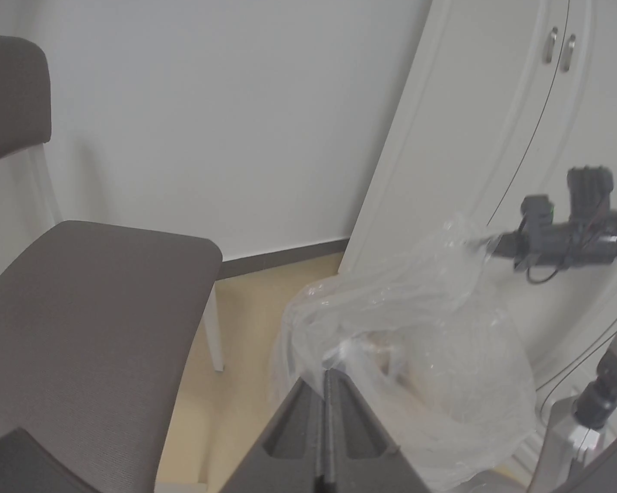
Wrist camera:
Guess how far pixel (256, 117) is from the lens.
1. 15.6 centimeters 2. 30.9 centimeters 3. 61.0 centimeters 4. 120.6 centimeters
3
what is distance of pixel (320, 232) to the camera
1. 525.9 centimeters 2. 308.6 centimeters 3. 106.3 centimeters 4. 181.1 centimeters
3
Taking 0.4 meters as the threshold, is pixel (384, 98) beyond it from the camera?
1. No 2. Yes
2
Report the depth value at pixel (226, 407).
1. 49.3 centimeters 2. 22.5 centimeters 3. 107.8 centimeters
1
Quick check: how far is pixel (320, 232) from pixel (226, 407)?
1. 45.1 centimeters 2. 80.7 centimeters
2
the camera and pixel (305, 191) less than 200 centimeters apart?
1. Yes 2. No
1
